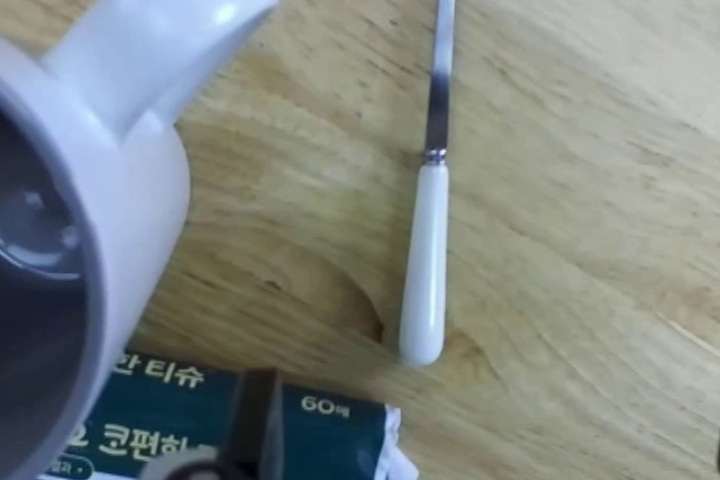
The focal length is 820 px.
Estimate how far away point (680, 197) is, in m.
0.246
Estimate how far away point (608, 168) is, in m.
0.244
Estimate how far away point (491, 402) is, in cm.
26.3
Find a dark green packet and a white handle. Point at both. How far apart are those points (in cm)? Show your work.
Dark green packet: at (161, 408), depth ≈ 23.4 cm
White handle: at (425, 284), depth ≈ 24.6 cm
Offset across the image ≈ 8.4 cm
Depth offset = 24.6 − 23.4 = 1.2 cm
Straight-line distance = √(offset across the image² + depth offset²) = √(8.4² + 1.2²) = 8.5 cm
